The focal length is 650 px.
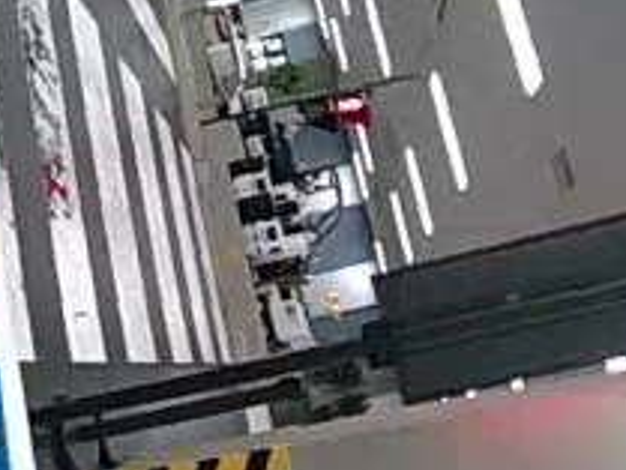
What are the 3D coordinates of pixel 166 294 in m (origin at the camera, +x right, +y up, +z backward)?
(-1.019, -0.414, -4.391)

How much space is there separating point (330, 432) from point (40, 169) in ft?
5.256

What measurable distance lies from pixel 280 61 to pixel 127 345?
540.2 centimetres

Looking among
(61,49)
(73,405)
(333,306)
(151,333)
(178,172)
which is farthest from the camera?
(333,306)

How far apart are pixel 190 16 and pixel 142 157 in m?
3.810

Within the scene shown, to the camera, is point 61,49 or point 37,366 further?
point 61,49

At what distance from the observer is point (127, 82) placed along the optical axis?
4.679 metres

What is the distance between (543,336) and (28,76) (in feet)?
7.575

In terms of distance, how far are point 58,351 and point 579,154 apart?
130.18 inches

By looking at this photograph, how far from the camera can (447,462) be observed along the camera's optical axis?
2.238m

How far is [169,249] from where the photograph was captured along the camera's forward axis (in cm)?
478.7

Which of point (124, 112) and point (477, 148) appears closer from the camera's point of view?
point (124, 112)

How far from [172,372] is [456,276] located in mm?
2808

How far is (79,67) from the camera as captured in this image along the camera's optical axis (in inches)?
139.65

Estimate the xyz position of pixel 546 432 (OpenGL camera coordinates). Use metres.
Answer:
(0.764, -0.660, -2.249)

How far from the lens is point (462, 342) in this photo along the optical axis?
5.320ft

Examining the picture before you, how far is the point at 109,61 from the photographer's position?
426.2 cm

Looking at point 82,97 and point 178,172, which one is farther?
point 178,172

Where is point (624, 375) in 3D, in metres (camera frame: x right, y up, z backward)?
(1.099, -0.510, -2.477)

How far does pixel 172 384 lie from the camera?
5.209 feet

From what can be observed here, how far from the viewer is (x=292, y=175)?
28.273ft

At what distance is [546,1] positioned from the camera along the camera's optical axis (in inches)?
166.69

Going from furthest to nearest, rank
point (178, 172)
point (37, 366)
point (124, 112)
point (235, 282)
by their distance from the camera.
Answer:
point (235, 282) > point (178, 172) > point (124, 112) > point (37, 366)
